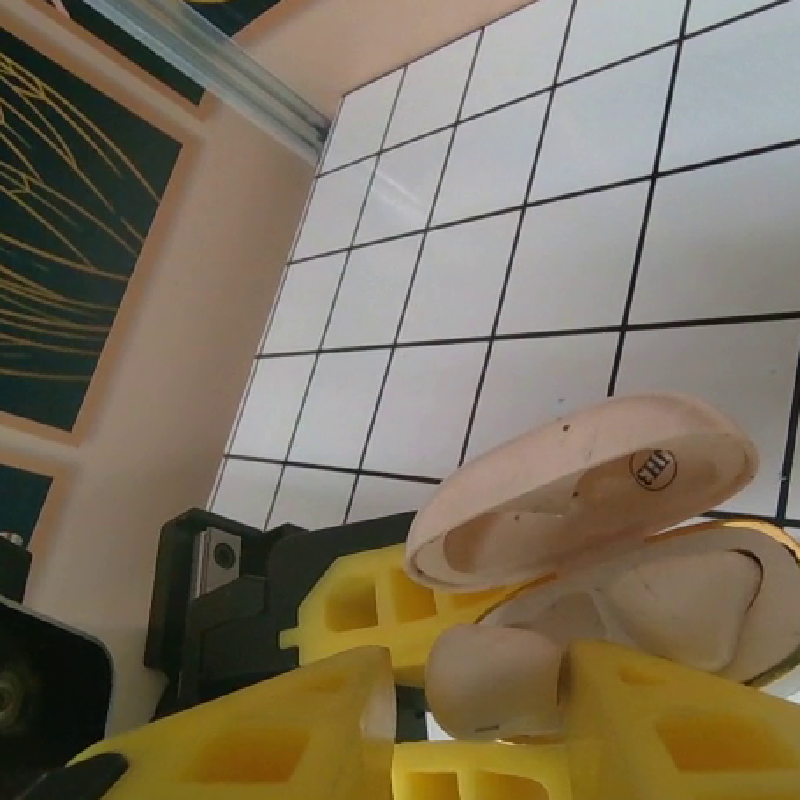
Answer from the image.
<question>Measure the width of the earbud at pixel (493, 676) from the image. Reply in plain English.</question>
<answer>To grasp the earbud at pixel (493, 676), the gripper must open about 2 centimeters.</answer>
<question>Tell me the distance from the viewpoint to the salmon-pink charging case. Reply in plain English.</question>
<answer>The depth of the salmon-pink charging case is 10 centimeters.</answer>
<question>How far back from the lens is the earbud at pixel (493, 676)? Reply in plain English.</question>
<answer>The distance between the camera and the earbud at pixel (493, 676) comes out to 9 centimeters.</answer>
